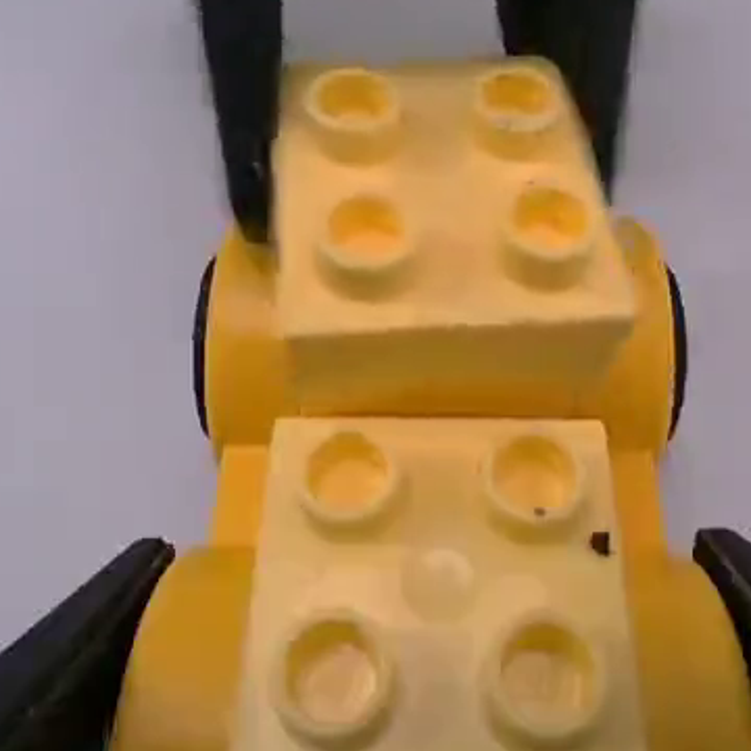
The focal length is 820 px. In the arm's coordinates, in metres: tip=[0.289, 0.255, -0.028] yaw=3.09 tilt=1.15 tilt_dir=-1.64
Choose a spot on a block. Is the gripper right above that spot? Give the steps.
Block: at (441, 616)
Going straight down, the gripper lands at: (442, 582)
Gap right in the picture ≈ 0.000 m
Gap up in the picture ≈ -0.013 m
Picture right, in the arm's axes = (cos(yaw), sin(yaw)) = (cos(3.09), sin(3.09)) = (-0.999, 0.052)
Picture up, in the arm's axes = (-sin(yaw), cos(yaw)) = (-0.052, -0.999)
Move = gap right × picture right + gap up × picture up = 0.000 × (-0.999, 0.052) + (-0.013) × (-0.052, -0.999) = (0.001, 0.013) m
Target = tip + move = (0.289, 0.255) + (0.001, 0.013) = (0.290, 0.268) m
Length of the move = √(0.001² + 0.013²) = 0.013 m
Lined up (within 0.02 m)? 0.013 < 0.02, so yes
